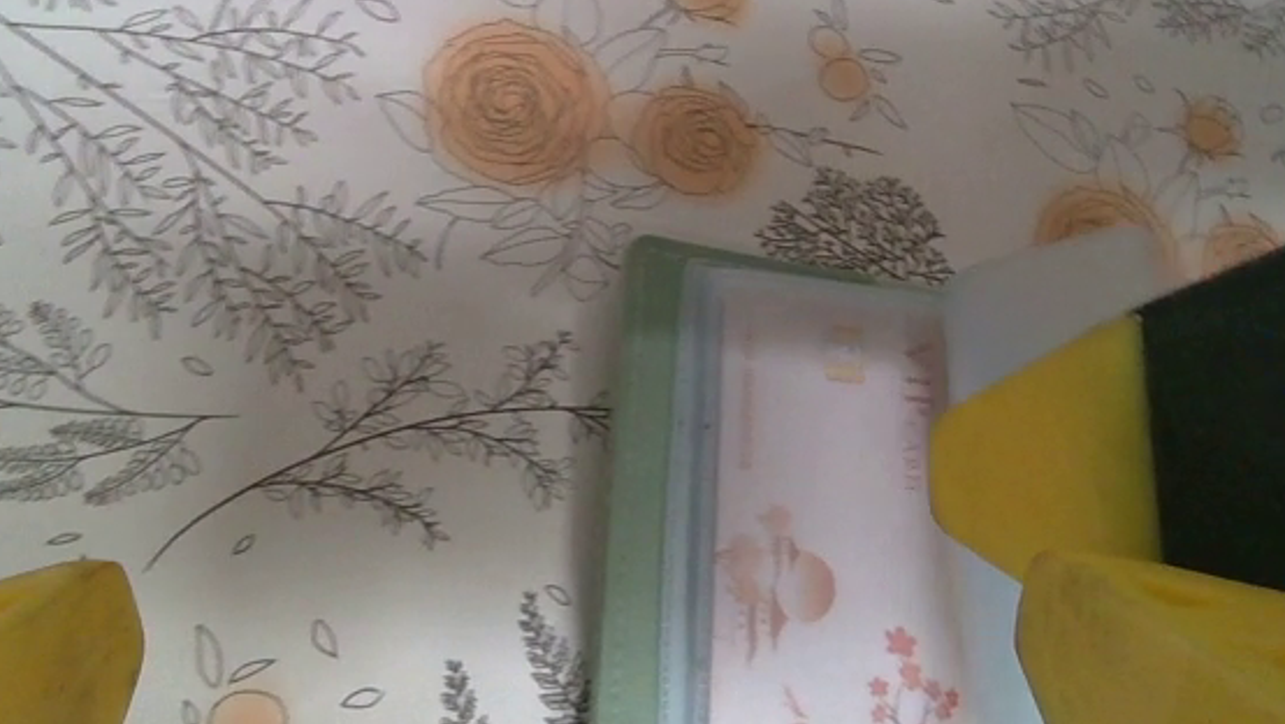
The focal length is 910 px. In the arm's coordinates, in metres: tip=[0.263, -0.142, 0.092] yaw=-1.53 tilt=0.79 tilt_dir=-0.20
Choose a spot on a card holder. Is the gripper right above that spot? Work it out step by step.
Card holder: at (634, 590)
Where the gripper would land: (481, 580)
Gap right in the picture ≈ 0.026 m
Gap up in the picture ≈ -0.002 m
Picture right, in the arm's axes = (cos(yaw), sin(yaw)) = (cos(-1.53), sin(-1.53)) = (0.041, -0.999)
Picture up, in the arm's axes = (-sin(yaw), cos(yaw)) = (0.999, 0.041)
Move = gap right * picture right + gap up * picture up = 0.026 * (0.041, -0.999) + (-0.002) * (0.999, 0.041) = (-0.001, -0.026) m
New position = tip + move = (0.263, -0.142) + (-0.001, -0.026) = (0.262, -0.168) m
Length of the move = sqrt((-0.001)^2 + (-0.026)^2) = 0.026 m
Lined up (within 0.02 m)? 0.026 >= 0.02, so no
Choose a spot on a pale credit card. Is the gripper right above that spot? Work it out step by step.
Pale credit card: at (815, 567)
Where the gripper would land: (481, 580)
Gap right in the picture ≈ 0.062 m
Gap up in the picture ≈ 0.001 m
Picture right, in the arm's axes = (cos(yaw), sin(yaw)) = (cos(-1.53), sin(-1.53)) = (0.041, -0.999)
Picture up, in the arm's axes = (-sin(yaw), cos(yaw)) = (0.999, 0.041)
Move = gap right * picture right + gap up * picture up = 0.062 * (0.041, -0.999) + 0.001 * (0.999, 0.041) = (0.004, -0.062) m
New position = tip + move = (0.263, -0.142) + (0.004, -0.062) = (0.267, -0.204) m
Length of the move = sqrt(0.004^2 + (-0.062)^2) = 0.062 m
Lined up (within 0.02 m)? 0.062 >= 0.02, so no
